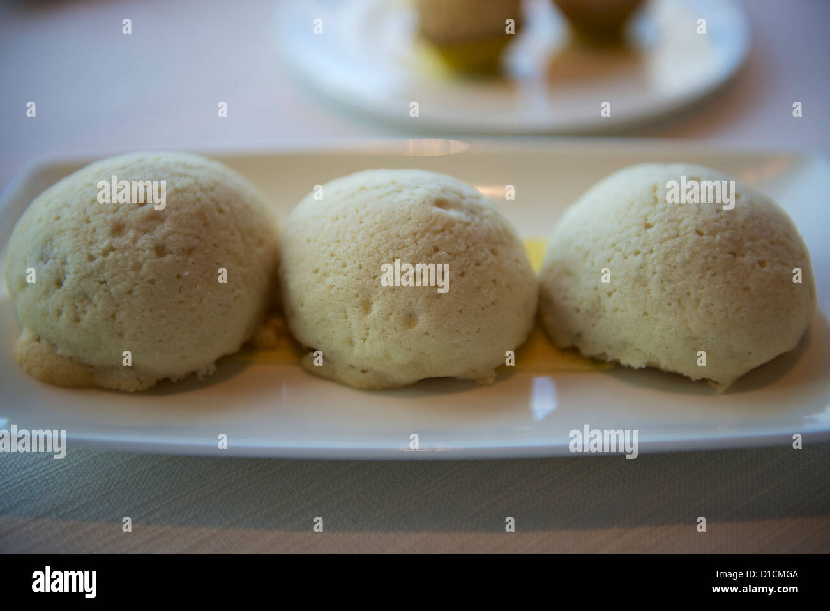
Kindly provide the distance between the spot at pixel <819, 401> and the pale steamed bun at <677, 278>.
(A) 6.2 inches
(B) 11.3 inches
(C) 1.9 inches
(D) 3.4 inches
(C)

The spot at pixel <159, 269> to the spot at pixel <369, 226>, how far?
(A) 0.9 inches
(B) 1.4 inches
(C) 0.6 inches
(D) 2.2 inches
(D)

Give me the range from the camera to the spot at pixel <369, 226>.
(A) 16.0 inches
(B) 6.5 inches
(C) 10.2 inches
(D) 4.2 inches
(C)

